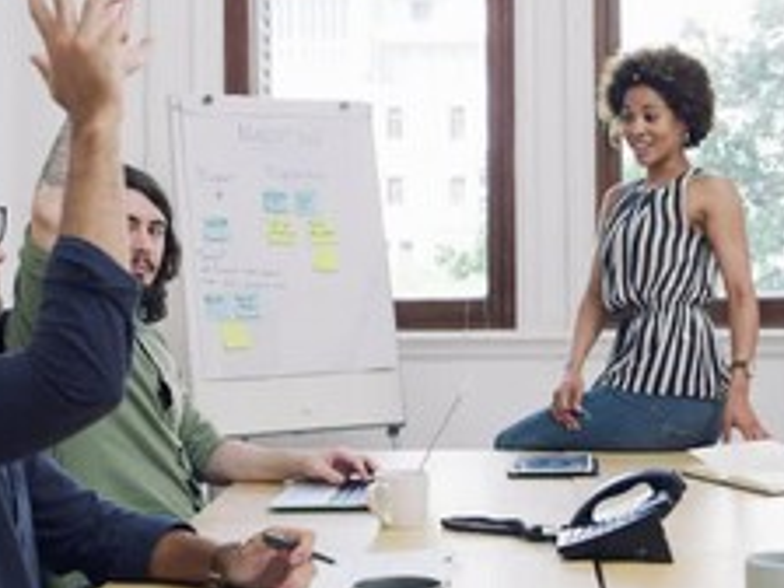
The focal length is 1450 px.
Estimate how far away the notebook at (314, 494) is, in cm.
222.5
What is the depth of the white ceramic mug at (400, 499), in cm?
202.3
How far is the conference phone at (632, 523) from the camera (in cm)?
180.3
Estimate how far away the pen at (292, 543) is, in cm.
163.2
